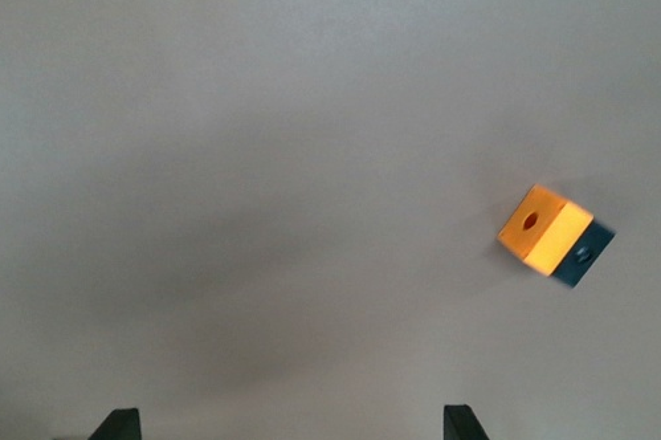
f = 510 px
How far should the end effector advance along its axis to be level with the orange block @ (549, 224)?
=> 34.3 centimeters.
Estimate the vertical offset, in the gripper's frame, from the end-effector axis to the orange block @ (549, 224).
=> Up: 2.3 centimeters.
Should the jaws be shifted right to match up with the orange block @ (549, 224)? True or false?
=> True.
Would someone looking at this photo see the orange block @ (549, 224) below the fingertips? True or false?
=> False.
